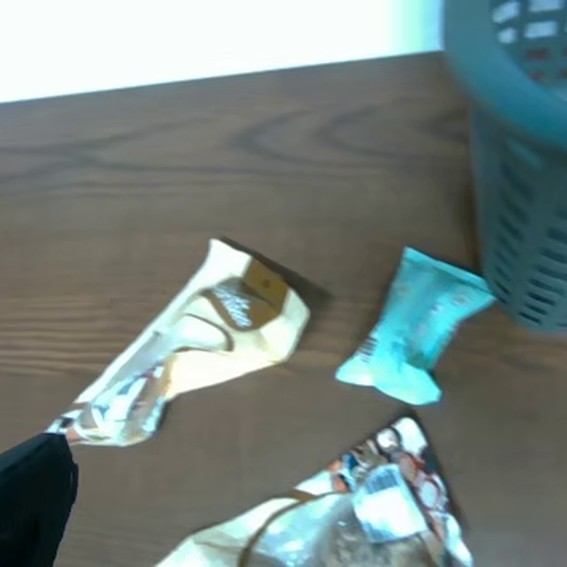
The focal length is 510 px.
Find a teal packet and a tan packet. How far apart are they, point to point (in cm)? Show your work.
Teal packet: pixel (440, 293), depth ~ 39.0 cm
Tan packet: pixel (226, 329), depth ~ 39.6 cm
Difference in the image plane ~ 16.6 cm
Depth difference = 39.6 - 39.0 = 0.6 cm
Straight-line distance = sqrt(difference in the image plane**2 + depth difference**2) = sqrt(16.6**2 + 0.6**2) = 16.6 cm
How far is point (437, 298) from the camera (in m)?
0.389
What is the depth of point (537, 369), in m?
0.392
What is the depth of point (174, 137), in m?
0.557
